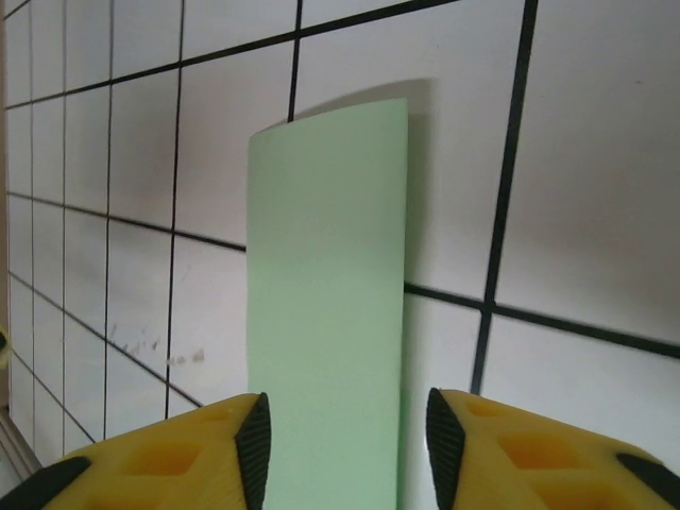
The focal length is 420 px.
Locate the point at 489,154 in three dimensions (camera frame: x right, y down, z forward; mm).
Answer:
(47, -33, 133)

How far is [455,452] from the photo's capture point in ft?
0.237

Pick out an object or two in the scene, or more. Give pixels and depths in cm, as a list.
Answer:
- paper (327, 288): 18.0 cm

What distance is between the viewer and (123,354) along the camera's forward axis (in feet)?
1.044

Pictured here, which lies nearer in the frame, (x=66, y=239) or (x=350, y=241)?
(x=350, y=241)

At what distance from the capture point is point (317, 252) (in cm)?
18.3

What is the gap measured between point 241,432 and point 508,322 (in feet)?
0.302

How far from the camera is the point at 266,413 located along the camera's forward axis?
0.091m

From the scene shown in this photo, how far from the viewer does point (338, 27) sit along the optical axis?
0.556 feet

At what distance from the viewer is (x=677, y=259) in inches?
4.09

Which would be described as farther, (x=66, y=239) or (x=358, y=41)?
(x=66, y=239)

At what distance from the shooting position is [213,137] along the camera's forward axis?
0.751 ft

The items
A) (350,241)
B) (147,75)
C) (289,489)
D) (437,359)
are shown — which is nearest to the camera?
(437,359)

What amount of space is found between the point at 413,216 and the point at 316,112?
0.218 ft

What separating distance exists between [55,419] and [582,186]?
1.700 ft

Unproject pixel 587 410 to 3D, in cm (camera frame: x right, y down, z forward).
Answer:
(7.0, 4.3, 11.8)

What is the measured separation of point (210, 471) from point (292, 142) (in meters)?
0.153

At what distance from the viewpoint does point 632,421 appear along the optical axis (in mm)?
111
